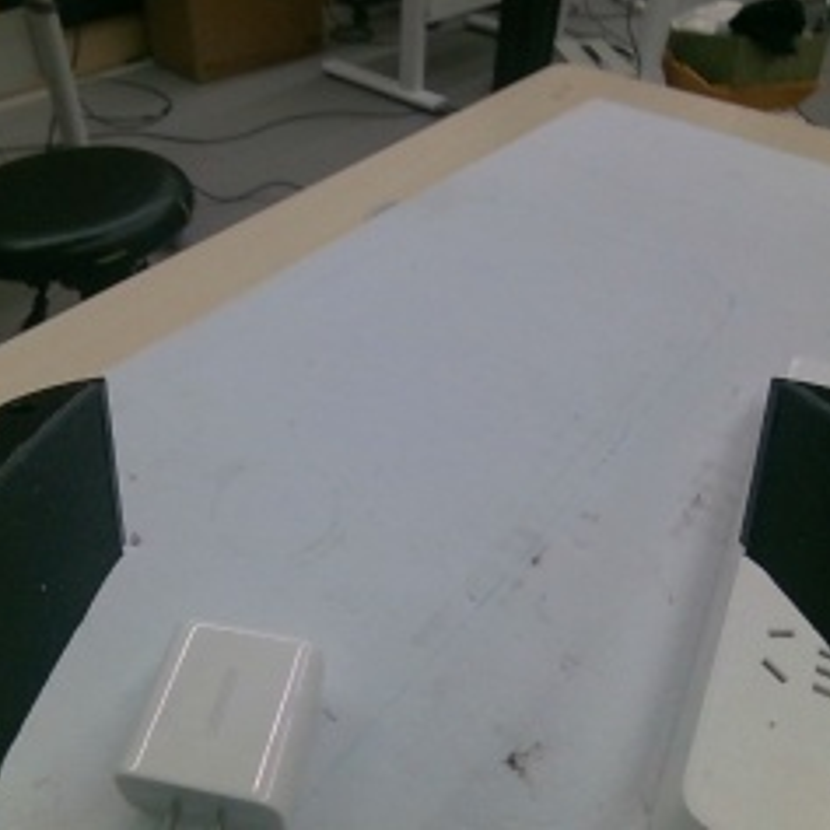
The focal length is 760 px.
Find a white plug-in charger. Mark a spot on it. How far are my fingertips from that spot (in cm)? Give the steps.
Where the fingertips would meet: pixel (429, 460), depth ≈ 11.4 cm
White plug-in charger: pixel (211, 768), depth ≈ 20.0 cm
Forward = object depth - fingertip depth = 20.0 - 11.4 = 8.6 cm
Right of the fingertips ≈ -5.0 cm
Down from the fingertips ≈ 8.7 cm
Straight-line distance = √(forward² + right² + down²) = √(8.6² + (-5.0)² + 8.7²) = 13.2 cm
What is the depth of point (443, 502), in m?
0.302
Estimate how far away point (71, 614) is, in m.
0.084
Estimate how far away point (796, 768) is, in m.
0.198
